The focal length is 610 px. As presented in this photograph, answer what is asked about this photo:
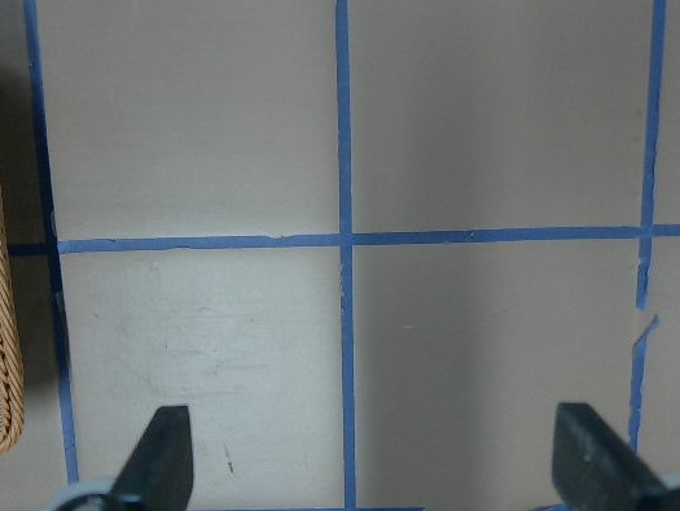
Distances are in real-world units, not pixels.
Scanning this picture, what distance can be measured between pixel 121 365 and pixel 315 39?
11.96 inches

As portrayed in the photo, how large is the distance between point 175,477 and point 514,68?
42.5 cm

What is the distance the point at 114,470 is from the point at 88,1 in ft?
1.240

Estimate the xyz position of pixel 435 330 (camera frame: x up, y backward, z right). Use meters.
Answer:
(-0.061, -0.494, 0.078)

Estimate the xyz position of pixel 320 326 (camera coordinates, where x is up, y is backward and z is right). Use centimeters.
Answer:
(-5.8, -49.3, -1.6)

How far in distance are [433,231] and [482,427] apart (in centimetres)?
17.0

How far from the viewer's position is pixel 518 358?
1.632 ft

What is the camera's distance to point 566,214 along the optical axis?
0.483m

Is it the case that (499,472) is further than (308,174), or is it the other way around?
(499,472)

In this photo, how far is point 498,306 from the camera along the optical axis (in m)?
0.492

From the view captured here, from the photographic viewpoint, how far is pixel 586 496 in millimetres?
126

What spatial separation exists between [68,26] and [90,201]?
5.24 inches

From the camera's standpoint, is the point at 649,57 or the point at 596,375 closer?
the point at 649,57

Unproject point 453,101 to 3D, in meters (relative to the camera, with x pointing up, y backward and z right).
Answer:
(0.118, -0.471, 0.087)

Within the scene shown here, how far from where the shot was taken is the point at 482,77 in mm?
469

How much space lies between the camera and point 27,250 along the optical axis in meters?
0.484

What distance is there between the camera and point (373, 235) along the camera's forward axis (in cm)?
48.4

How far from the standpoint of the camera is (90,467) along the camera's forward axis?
508 mm

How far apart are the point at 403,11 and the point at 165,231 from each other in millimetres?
250

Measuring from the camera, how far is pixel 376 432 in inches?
19.88
